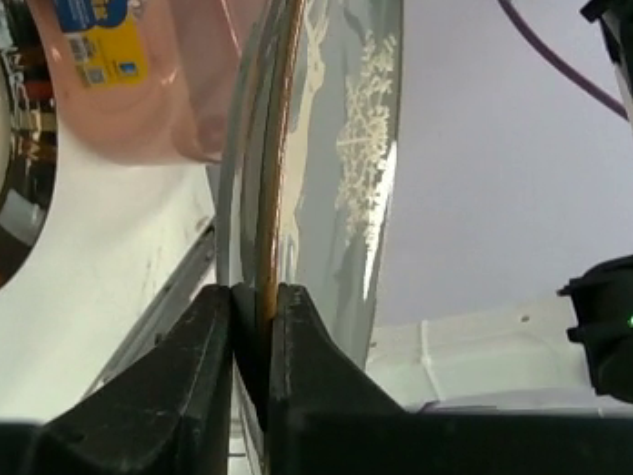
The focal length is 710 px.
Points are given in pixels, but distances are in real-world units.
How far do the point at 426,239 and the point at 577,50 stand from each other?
0.269m

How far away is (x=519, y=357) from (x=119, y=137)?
0.331 m

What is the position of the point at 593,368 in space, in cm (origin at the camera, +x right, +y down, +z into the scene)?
(19.3, 9.1, 50.6)

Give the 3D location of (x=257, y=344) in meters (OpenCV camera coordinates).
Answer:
(-0.011, 0.020, 0.130)

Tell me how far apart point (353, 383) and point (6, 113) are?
38.9 cm

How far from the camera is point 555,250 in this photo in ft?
2.780

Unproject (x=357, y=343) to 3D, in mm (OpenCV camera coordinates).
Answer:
(12, 32, 219)

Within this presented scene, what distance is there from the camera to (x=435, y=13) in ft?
2.505

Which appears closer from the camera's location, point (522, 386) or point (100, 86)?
point (100, 86)

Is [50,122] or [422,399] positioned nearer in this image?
[50,122]

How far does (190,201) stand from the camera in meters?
0.753

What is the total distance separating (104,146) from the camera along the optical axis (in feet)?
1.724

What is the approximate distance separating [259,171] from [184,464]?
0.077m

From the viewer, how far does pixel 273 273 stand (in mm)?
136

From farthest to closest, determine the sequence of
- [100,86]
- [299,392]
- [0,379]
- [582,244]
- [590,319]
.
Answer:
[582,244] > [590,319] > [100,86] > [0,379] > [299,392]

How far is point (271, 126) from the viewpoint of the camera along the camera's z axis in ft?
0.457

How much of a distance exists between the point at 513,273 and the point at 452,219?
0.335 feet

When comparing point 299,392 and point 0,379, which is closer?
point 299,392

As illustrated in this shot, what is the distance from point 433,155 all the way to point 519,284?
19.3 cm

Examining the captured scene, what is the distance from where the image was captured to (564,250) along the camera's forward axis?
33.31 inches

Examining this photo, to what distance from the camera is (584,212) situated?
82.5 centimetres

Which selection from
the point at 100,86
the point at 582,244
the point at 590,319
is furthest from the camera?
the point at 582,244

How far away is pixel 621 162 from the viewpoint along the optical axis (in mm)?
799
